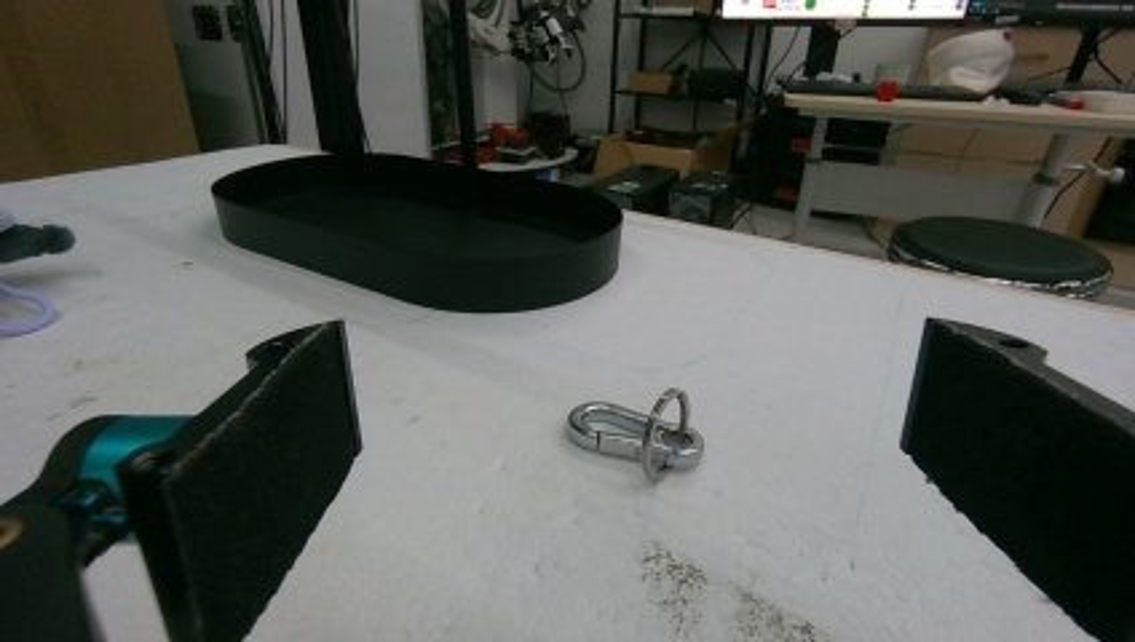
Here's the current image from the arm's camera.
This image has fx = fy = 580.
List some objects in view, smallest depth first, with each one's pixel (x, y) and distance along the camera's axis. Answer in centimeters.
- wooden desk: [467, 509], 17.4 cm
- silver metal carabiner: [600, 426], 21.2 cm
- black oval tray: [429, 234], 39.7 cm
- black round stool: [989, 250], 93.5 cm
- cardboard box: [84, 86], 140.2 cm
- wooden desk: [895, 193], 166.3 cm
- cardboard box: [683, 151], 248.5 cm
- cardboard box: [641, 81], 303.6 cm

